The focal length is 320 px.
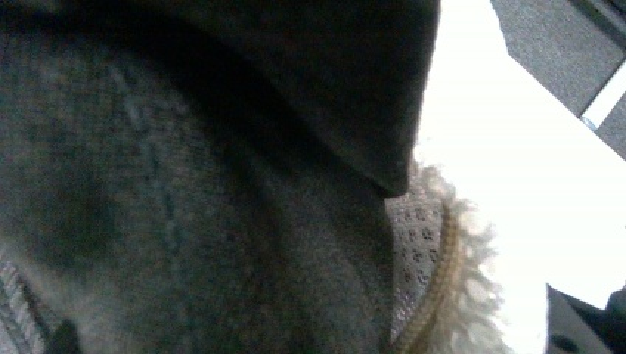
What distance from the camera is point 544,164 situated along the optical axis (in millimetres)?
297

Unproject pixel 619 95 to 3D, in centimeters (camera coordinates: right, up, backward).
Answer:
(120.4, 32.0, -125.3)

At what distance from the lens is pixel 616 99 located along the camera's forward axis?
1.247 metres

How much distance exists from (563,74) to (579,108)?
0.146 metres

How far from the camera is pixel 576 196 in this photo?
29.9 cm

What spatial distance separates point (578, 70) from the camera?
1256 mm

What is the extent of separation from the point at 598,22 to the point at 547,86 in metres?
0.467

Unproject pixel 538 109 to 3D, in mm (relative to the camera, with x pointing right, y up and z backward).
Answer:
(222, 66, -313)

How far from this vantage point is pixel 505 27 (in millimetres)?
1230

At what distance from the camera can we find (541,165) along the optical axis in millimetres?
296

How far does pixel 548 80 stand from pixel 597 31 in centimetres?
39.5

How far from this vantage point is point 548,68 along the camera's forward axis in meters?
1.224

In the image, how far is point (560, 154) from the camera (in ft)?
1.006

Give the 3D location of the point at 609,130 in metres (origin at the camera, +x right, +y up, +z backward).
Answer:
(1.115, 0.173, -1.198)

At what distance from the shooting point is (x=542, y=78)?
3.950ft
